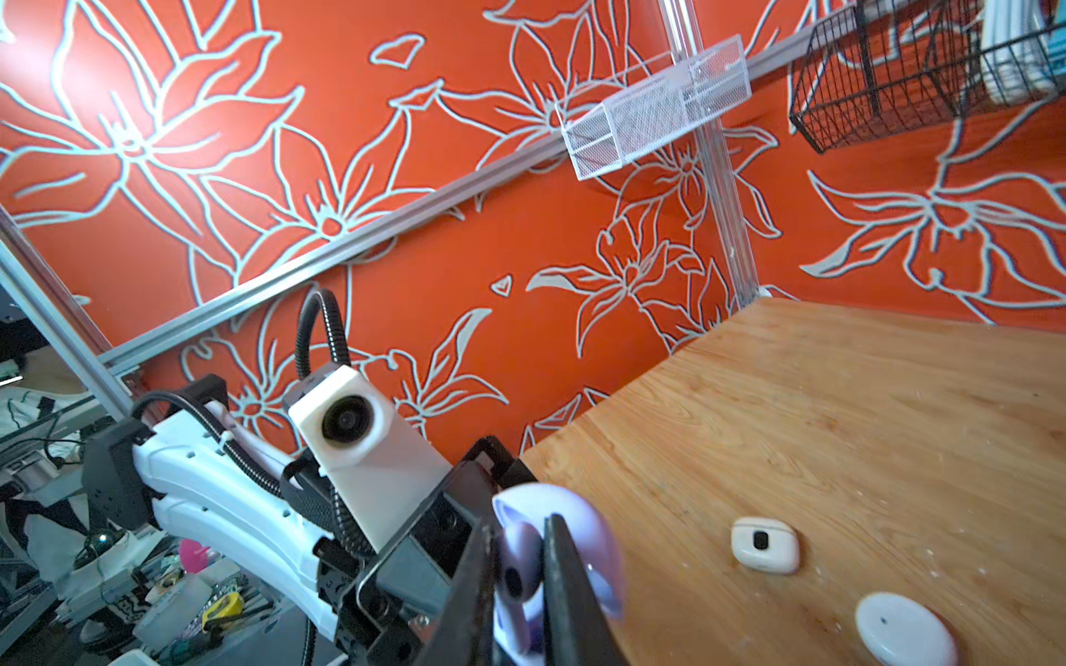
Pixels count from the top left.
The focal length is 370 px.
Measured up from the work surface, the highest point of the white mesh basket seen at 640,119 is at 17 inches.
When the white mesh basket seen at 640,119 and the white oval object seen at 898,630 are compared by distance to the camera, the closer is the white oval object.
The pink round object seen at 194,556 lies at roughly 28 inches from the camera.
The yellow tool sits 24 inches from the camera.
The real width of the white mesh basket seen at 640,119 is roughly 4 inches.
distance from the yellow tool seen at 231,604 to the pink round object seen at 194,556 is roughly 7 inches
